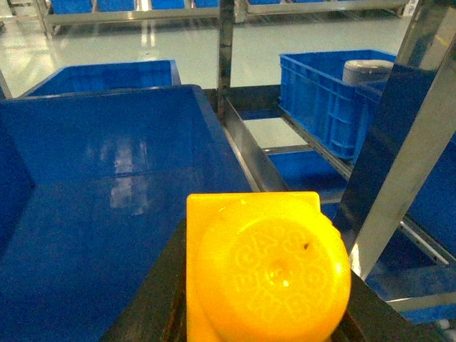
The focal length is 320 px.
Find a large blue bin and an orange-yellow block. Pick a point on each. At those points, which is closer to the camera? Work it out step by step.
Large blue bin: pixel (99, 77), depth ≈ 93.5 cm
Orange-yellow block: pixel (269, 273), depth ≈ 6.1 cm
Depths: 6.1 < 93.5
Closer: orange-yellow block
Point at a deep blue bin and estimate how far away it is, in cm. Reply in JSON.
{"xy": [73, 184], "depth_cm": 59.9}
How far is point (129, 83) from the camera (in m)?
0.956
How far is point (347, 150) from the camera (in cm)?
67.5
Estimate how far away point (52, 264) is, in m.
0.448
